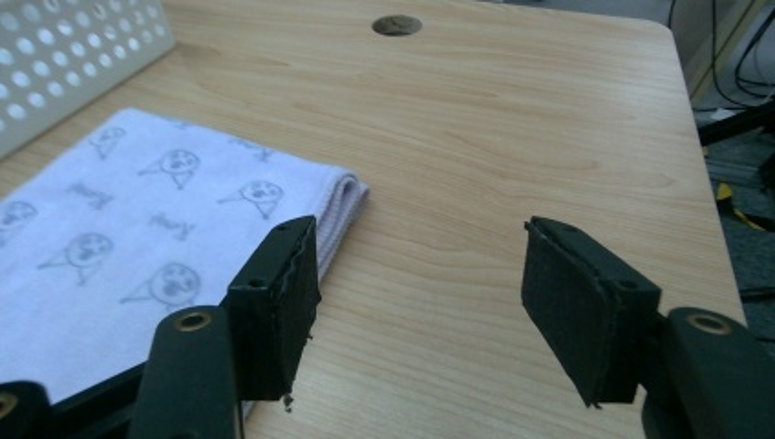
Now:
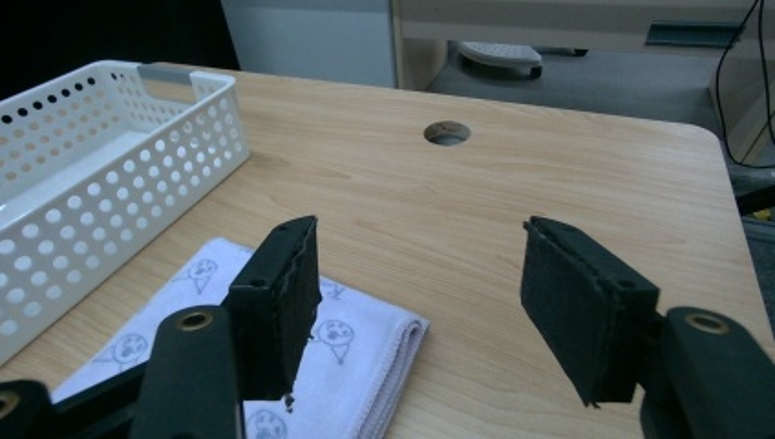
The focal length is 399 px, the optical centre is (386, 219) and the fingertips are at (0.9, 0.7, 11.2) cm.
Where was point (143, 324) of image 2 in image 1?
[34, 192]
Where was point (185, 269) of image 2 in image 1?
[88, 138]
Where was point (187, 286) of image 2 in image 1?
[88, 153]
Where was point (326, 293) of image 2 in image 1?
[252, 157]
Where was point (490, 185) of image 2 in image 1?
[441, 71]
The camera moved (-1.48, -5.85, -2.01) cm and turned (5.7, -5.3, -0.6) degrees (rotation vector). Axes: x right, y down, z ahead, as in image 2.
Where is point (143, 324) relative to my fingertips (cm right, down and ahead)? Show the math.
Same point in image 1: (34, 192)
Lens distortion: small
Corrected for the turn = (34, 192) rotated by (-5.7, 5.3, 0.6) degrees = (96, 229)
Shift in y = 229 - 324 = -95 px
Pixels from centre = 229 - 219 = 10 px
Depth = (focal length × move down - pixels from centre × move ahead) / shift = (399 × (-5.85) - 10 × (-2.01)) / (-95) = (-2334.15 - (-20.1)) / (-95) = -2314.05 / (-95) = 24.4 cm
Right of the camera ≈ -15.1 cm
Down from the camera ≈ 6.5 cm
From the fingertips = (right, down, depth) - fingertips = (-15.1, 6.5, 24.4) - (0.9, 0.7, 11.2) = (-16.0, 5.8, 13.2) cm
If I closed now, would that point be between the fingertips? no
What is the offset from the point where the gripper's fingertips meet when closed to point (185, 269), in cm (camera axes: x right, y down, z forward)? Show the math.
Same point in image 1: (88, 138)
Lens distortion: small
Corrected for the turn = (88, 138) rotated by (-5.7, 5.3, 0.6) degrees = (146, 180)
Shift in y = 180 - 269 = -89 px
Pixels from centre = 180 - 219 = -39 px
Depth = (focal length × move down - pixels from centre × move ahead) / shift = (399 × (-5.85) - (-39) × (-2.01)) / (-89) = (-2334.15 - 78.39) / (-89) = -2412.54 / (-89) = 27.1 cm
Right of the camera ≈ -13.8 cm
Down from the camera ≈ 3.5 cm
From the fingertips = (right, down, depth) - fingertips = (-13.8, 3.5, 27.1) - (0.9, 0.7, 11.2) = (-14.7, 2.8, 15.9) cm
If I closed now, would that point be between the fingertips? no
